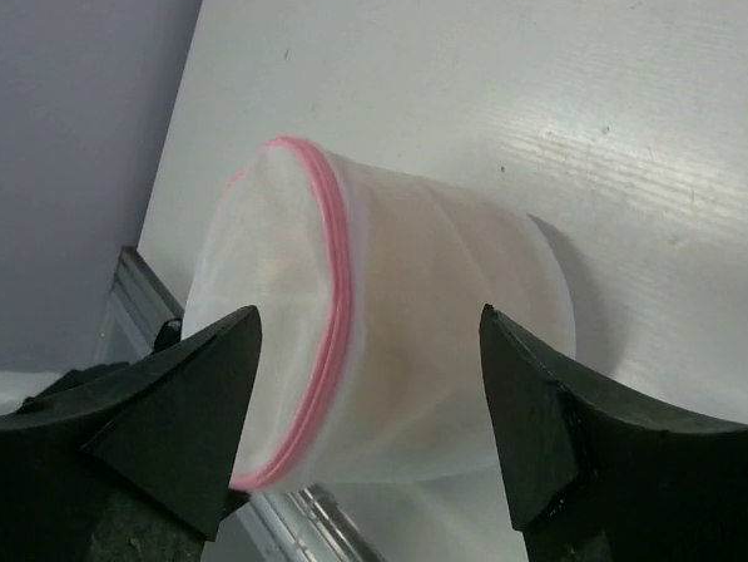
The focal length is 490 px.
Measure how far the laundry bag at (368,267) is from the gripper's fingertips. The laundry bag at (368,267) is 36 millimetres away.
